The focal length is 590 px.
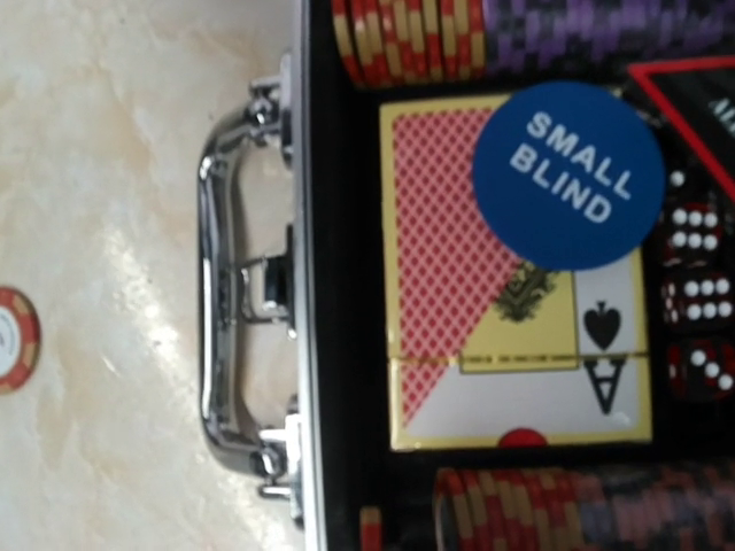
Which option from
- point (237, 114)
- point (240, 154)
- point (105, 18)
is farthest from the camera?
point (105, 18)

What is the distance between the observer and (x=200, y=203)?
176 mm

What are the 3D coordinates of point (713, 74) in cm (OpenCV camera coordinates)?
(8.8, -5.0, 12.8)

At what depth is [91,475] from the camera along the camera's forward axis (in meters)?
0.183

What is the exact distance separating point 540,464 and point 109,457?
137mm

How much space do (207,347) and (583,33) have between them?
0.441ft

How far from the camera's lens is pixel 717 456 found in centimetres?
13.0

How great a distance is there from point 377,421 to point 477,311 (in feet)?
0.121

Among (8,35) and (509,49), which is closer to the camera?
(509,49)

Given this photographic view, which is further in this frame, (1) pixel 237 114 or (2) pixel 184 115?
(2) pixel 184 115

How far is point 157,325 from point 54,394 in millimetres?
49

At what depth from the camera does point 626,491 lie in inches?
4.77

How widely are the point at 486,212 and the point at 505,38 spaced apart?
4.4 centimetres

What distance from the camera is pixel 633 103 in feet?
0.462

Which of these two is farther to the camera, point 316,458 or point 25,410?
point 25,410

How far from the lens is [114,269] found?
0.623 feet

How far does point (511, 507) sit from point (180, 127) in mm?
155

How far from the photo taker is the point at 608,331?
0.136 meters

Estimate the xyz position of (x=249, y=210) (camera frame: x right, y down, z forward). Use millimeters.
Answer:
(-35, -21, 183)

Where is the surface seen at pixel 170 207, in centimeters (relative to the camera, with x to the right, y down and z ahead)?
(-6.4, -2.3, 18.9)

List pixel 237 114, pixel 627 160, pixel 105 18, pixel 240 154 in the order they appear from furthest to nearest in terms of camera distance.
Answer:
1. pixel 105 18
2. pixel 240 154
3. pixel 237 114
4. pixel 627 160

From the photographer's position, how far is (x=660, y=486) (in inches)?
4.74

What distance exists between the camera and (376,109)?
0.506 feet
